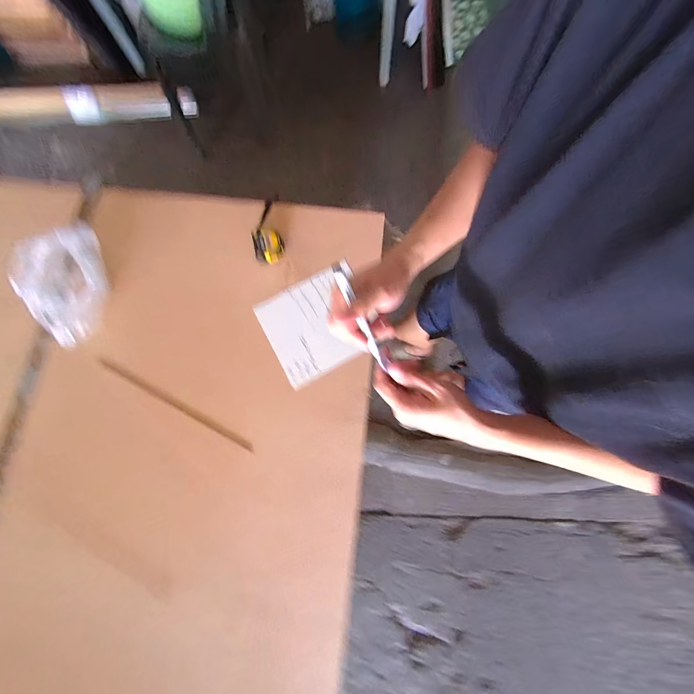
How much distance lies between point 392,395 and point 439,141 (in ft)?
5.768

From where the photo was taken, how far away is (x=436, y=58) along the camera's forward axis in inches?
66.94

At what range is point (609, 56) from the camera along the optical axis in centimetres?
19.5

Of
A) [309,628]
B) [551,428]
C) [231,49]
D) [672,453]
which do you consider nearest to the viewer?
[672,453]

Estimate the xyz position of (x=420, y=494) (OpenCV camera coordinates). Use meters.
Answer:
(0.307, 0.614, 1.295)

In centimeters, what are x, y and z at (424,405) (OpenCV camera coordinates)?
(8.8, 6.6, 35.2)

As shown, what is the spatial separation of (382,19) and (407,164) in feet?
2.272

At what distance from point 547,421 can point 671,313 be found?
0.629 feet

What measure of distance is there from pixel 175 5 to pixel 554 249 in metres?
1.594

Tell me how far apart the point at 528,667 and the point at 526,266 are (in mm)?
1621

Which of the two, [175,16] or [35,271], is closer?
[35,271]

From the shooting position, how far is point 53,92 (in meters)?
1.605

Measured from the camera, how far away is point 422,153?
1.649 meters

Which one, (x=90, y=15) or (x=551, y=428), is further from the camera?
(x=90, y=15)

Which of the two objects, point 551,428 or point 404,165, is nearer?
point 551,428

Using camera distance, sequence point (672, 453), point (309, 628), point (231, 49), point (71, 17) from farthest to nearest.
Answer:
point (71, 17), point (231, 49), point (309, 628), point (672, 453)

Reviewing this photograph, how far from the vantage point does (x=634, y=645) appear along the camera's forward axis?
46.40 inches

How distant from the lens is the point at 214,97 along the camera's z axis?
1.531 m

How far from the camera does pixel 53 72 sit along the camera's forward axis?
1756mm

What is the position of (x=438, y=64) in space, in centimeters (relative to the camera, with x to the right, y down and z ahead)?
(50.7, -157.1, 172.5)

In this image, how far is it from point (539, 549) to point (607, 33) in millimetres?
1573

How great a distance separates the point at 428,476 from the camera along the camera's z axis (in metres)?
1.300

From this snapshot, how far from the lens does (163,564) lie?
23.34 inches
